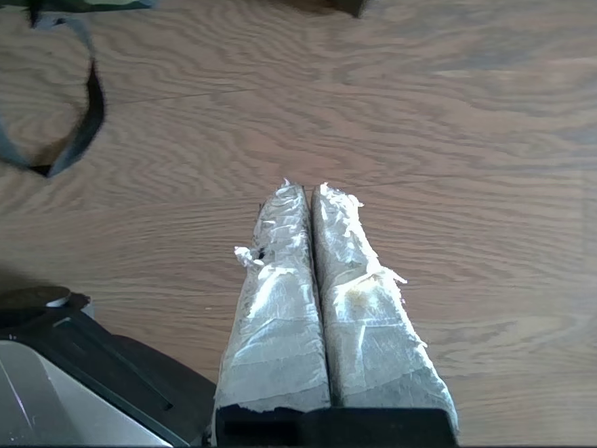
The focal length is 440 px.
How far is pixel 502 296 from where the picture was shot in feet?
1.823

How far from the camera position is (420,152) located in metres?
0.536

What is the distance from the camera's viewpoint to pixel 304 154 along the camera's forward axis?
1.765ft

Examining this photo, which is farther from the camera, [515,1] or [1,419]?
[515,1]

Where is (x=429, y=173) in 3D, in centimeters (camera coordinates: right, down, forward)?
(15.7, -6.0, 53.9)

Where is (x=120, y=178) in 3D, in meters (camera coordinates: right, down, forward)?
(-0.229, -0.058, 0.544)

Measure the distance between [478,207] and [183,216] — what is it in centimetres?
36.5

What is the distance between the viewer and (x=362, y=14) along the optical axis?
48.8 cm

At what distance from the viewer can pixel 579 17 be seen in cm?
51.5

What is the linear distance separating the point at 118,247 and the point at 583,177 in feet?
1.904

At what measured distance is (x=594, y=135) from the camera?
53.1cm

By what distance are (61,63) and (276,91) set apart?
27.5 cm

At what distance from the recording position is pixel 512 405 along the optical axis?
0.574 m

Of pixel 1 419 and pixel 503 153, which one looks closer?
pixel 1 419

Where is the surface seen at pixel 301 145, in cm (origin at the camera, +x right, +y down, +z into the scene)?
(0.2, -9.6, 53.7)

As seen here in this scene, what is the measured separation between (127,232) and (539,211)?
0.513 metres

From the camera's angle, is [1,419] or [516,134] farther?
[516,134]

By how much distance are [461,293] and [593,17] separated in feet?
1.148

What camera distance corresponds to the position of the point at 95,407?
1.081ft

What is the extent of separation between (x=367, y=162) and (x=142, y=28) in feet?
1.055

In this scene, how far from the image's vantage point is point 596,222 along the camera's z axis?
544mm
